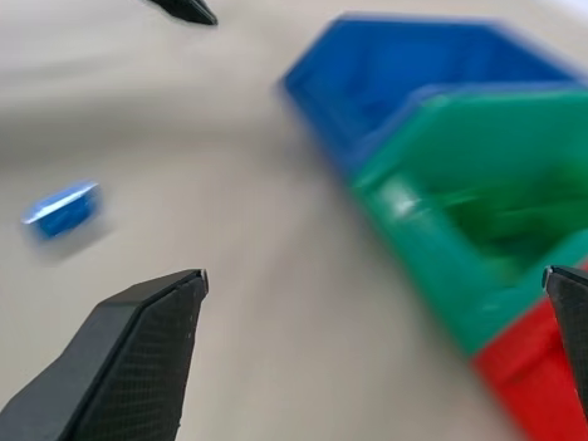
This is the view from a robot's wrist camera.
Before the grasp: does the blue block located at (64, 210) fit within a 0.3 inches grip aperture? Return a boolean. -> false
